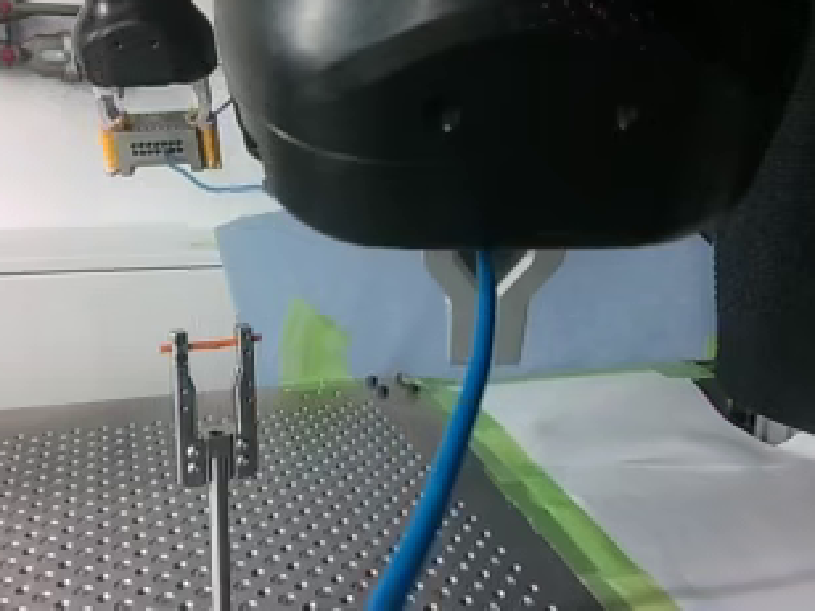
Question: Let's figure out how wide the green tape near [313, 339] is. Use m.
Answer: around 0.064 metres

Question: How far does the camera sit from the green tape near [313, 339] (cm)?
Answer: around 76.7 centimetres

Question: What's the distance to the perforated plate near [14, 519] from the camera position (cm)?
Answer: around 49.7 centimetres

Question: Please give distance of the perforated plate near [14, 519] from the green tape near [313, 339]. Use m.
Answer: around 0.325 metres

